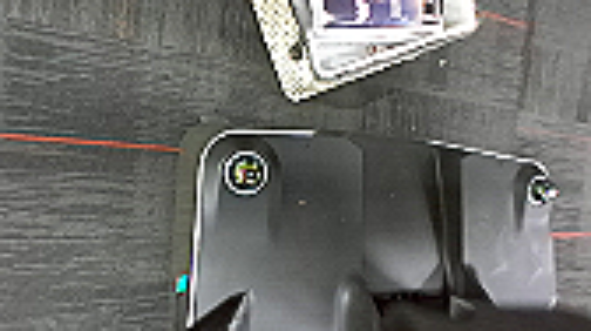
The dark grey carpet floor @ (86, 220) has a depth from the camera of 572 mm.
The scene depth at the cream woven basket @ (286, 44) is 587 mm.
The z-distance from the camera to point (374, 220) is 510 mm.
